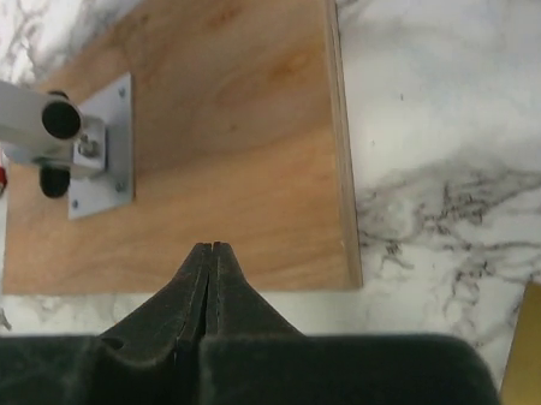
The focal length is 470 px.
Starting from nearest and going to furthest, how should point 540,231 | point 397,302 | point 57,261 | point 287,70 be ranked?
point 540,231
point 397,302
point 287,70
point 57,261

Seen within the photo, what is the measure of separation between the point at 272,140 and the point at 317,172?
0.035 m

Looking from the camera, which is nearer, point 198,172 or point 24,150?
point 198,172

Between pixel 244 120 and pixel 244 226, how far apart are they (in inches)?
2.31

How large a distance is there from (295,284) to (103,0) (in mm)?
342

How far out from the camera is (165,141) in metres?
0.311

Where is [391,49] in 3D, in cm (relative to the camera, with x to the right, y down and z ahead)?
(5.5, -7.0, 22.0)

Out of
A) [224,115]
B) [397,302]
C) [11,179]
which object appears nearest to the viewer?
[397,302]

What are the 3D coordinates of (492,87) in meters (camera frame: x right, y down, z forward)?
(0.086, -0.045, 0.189)

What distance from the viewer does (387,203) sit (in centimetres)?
21.5

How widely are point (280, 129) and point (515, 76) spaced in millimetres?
106

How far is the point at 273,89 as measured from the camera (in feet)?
0.817

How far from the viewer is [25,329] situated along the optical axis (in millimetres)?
476

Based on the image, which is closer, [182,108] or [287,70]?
[287,70]

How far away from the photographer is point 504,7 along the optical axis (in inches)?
7.41

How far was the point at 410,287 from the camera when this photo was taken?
205 mm

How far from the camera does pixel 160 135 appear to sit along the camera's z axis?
1.035ft

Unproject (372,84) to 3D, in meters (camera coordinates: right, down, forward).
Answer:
(0.048, -0.056, 0.225)

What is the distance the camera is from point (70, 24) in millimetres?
470

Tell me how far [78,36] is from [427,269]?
40.9 centimetres

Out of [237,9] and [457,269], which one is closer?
[457,269]

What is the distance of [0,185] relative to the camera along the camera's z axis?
55.3 cm
